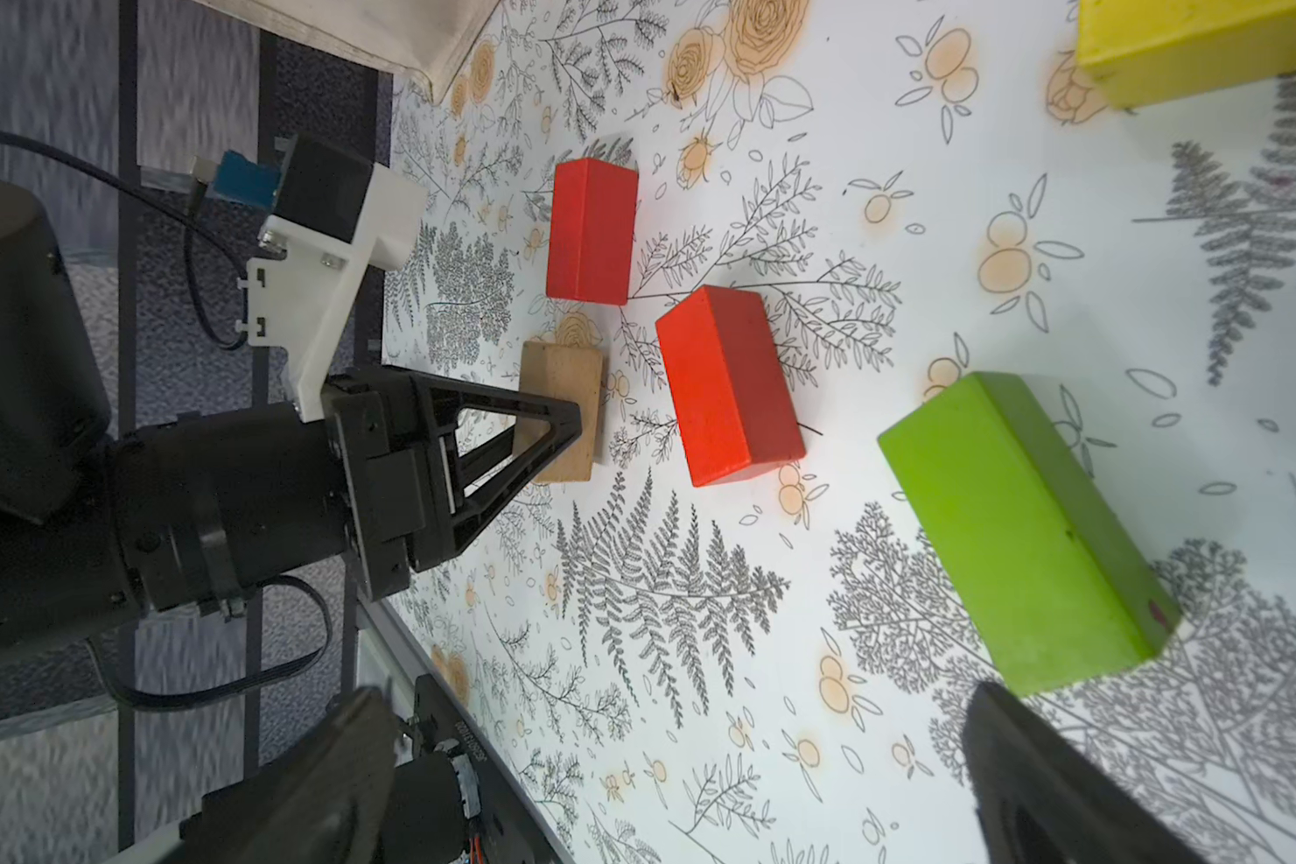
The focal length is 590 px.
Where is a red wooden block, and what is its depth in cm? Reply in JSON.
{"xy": [734, 410], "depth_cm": 19.1}
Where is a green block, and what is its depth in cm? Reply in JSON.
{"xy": [1067, 600], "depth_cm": 12.0}
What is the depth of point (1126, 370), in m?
0.137
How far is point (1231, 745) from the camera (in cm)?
12.3
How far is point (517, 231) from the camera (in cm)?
36.5
